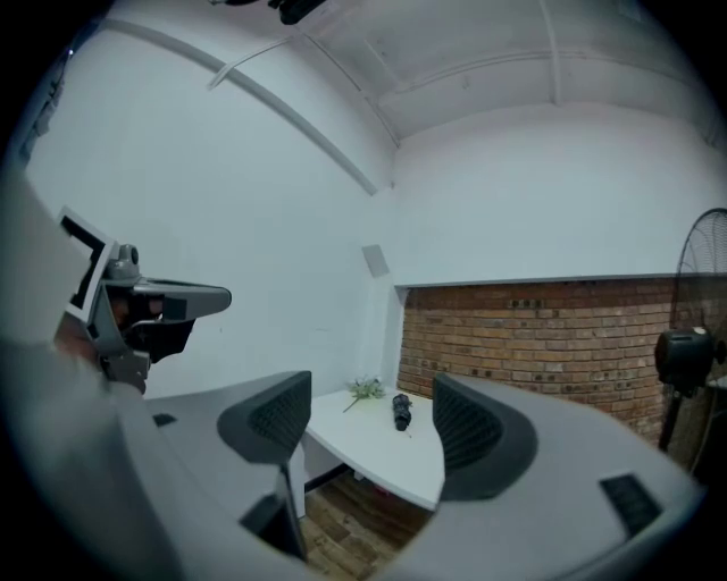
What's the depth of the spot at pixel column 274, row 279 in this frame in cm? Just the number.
68.7

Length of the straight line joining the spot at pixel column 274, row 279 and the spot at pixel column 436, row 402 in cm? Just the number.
76.0

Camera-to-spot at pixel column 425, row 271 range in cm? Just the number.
107.0

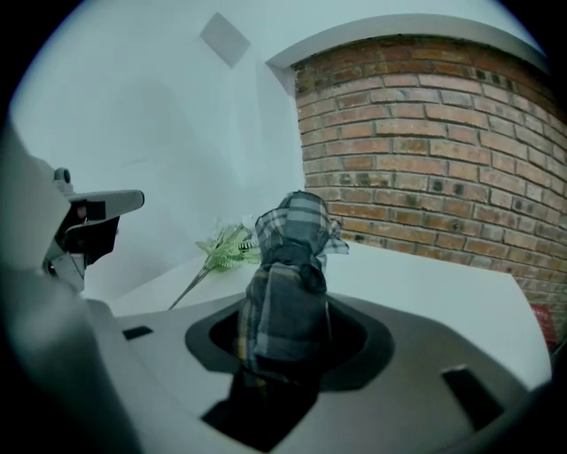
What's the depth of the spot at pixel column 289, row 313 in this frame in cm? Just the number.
7.0

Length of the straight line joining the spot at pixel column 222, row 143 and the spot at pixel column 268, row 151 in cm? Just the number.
19.3

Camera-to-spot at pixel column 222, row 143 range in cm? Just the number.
44.1

